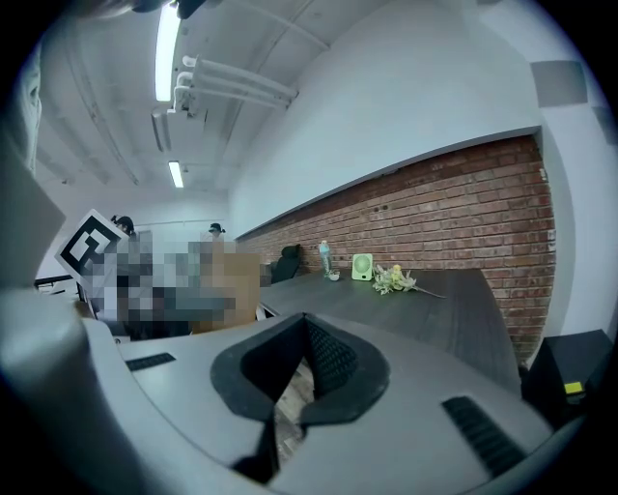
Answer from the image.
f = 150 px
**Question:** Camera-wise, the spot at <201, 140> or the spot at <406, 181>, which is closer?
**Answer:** It looks like the spot at <406, 181> is nearer.

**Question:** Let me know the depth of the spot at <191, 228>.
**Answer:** Depth: 3620 millimeters.

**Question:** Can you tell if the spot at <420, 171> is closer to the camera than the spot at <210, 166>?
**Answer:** yes

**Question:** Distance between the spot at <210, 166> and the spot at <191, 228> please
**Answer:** It comes to 1913 millimeters.

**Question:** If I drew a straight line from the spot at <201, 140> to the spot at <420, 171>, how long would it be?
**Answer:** That's roughly 3384 millimeters.

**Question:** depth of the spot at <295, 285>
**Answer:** I'd say 955 millimeters.

